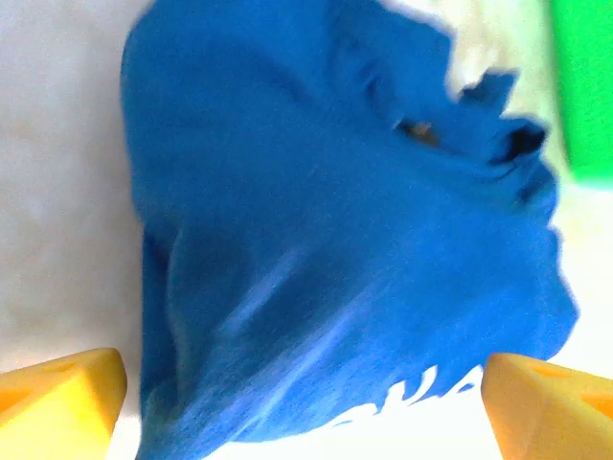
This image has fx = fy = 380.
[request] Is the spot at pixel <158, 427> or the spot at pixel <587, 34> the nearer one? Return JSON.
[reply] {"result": "spot at pixel <158, 427>"}
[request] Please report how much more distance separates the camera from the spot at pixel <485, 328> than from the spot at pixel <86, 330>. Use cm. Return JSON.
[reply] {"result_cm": 5.6}
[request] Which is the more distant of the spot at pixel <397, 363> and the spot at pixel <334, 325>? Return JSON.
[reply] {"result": "spot at pixel <397, 363>"}
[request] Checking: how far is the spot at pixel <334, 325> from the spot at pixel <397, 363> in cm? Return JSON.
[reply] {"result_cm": 4.4}
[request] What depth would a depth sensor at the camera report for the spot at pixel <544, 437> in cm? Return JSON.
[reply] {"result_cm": 7.2}
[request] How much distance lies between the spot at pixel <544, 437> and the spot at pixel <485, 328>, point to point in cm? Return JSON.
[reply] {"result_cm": 10.6}
